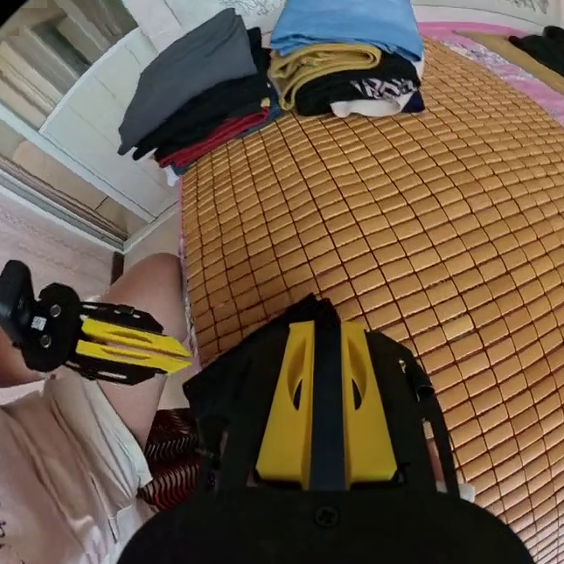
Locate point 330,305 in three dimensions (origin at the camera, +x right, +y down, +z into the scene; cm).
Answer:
(5.3, 2.6, 26.7)

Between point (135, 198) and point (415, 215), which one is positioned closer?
point (415, 215)

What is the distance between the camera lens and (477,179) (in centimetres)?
25.7

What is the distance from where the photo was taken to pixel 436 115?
32.3 cm

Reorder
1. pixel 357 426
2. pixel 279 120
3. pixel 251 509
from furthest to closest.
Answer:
pixel 279 120 → pixel 357 426 → pixel 251 509

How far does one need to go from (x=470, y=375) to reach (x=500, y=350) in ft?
0.149

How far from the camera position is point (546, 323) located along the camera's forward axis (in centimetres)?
16.9

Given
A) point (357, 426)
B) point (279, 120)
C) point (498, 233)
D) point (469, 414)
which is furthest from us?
point (279, 120)

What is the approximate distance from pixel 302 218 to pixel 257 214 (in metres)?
0.072

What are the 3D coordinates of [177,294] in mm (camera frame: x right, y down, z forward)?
(-178, 16, 405)

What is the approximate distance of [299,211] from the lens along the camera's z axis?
334 mm

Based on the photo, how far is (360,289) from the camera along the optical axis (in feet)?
0.864

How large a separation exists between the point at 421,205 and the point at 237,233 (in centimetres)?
25.6

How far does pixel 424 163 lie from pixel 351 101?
16.1cm

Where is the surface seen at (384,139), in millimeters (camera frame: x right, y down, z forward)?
(150, -232, 336)

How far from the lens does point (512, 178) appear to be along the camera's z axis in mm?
236

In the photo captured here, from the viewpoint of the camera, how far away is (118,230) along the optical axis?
147.2cm

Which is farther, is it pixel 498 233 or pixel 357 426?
pixel 498 233

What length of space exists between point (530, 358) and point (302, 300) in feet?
0.899

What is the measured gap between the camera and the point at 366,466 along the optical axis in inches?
1.93

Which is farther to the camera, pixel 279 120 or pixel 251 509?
pixel 279 120

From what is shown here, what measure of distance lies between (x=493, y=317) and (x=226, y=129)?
1.700ft

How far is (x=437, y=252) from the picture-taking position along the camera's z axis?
0.247m
